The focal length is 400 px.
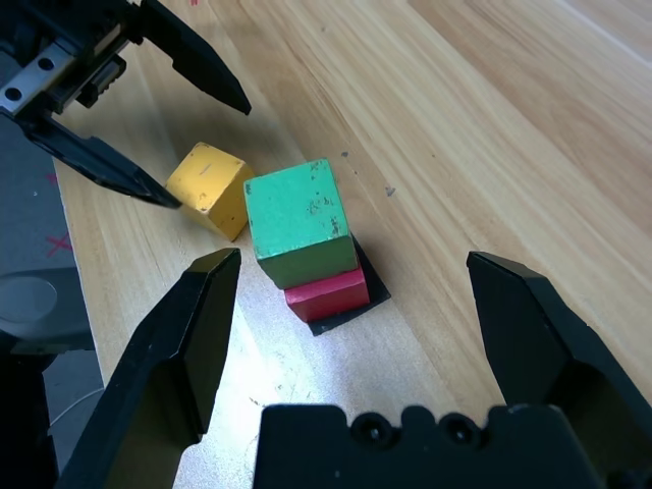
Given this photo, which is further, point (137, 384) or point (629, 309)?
point (629, 309)

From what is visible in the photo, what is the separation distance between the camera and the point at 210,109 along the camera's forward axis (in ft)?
1.032

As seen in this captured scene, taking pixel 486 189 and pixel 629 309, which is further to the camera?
pixel 486 189

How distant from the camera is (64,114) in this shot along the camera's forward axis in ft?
1.105

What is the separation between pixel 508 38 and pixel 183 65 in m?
0.233

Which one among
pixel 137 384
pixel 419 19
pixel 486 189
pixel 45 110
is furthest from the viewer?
pixel 419 19

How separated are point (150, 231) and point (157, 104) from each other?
0.387 ft

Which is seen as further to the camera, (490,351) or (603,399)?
(490,351)

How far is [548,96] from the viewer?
0.267m

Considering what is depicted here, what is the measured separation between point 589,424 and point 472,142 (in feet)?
0.713

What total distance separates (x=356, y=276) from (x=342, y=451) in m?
0.141

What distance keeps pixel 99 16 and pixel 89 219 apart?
144 mm

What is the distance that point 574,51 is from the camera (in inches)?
10.97

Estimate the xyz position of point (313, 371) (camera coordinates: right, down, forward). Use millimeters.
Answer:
(-4, 70, 220)

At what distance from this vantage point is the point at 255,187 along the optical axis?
17.8cm

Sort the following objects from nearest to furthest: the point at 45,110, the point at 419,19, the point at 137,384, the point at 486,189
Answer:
the point at 137,384
the point at 45,110
the point at 486,189
the point at 419,19

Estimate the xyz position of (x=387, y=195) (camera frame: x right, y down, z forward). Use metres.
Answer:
(0.043, -0.032, 0.258)

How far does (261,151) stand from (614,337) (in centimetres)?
23.9

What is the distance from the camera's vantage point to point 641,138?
24.0 centimetres

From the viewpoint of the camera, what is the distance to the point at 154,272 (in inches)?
10.34

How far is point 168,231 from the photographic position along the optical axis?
27.4 cm

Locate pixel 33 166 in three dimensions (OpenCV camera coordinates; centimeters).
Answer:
(-104.0, -28.2, 143.7)

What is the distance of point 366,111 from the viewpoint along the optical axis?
289 mm
